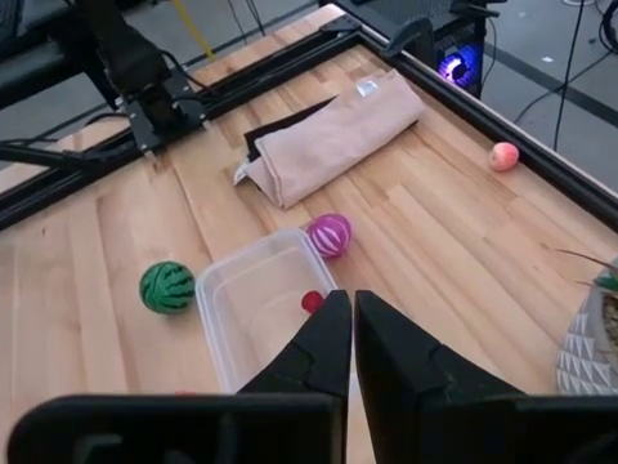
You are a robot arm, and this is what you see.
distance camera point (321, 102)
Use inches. About 26.3 inches
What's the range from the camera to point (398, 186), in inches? About 20.9 inches
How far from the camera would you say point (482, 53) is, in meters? About 1.168 meters
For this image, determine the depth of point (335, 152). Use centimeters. About 57.1 centimeters
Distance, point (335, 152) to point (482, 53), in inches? About 33.4 inches
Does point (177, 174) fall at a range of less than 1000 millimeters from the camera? Yes
